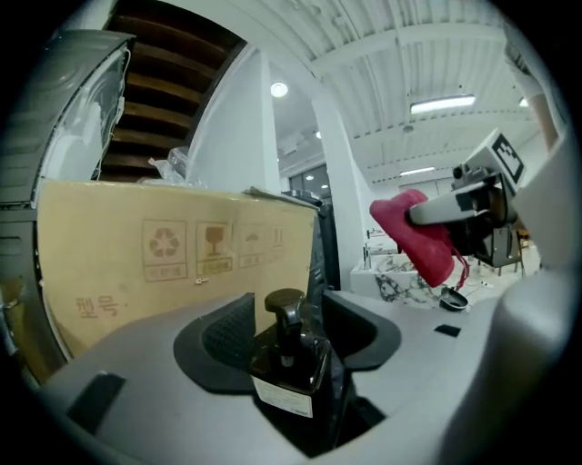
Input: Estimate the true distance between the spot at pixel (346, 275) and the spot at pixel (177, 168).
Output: 1344 mm
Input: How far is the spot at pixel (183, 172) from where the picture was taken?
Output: 265 mm
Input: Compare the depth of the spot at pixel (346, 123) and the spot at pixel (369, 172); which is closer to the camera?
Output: the spot at pixel (346, 123)
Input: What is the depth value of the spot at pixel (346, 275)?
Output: 1168 mm
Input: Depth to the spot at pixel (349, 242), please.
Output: 1159 mm
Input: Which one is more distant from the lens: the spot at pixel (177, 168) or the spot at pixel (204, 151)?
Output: the spot at pixel (204, 151)
